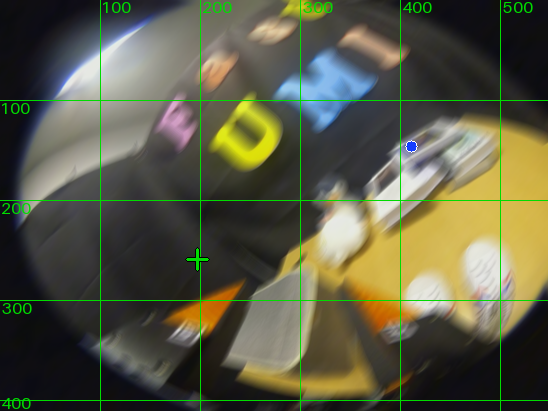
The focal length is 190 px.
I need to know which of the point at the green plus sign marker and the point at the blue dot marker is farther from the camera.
point at the green plus sign marker
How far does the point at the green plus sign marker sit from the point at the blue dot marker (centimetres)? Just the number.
116.2
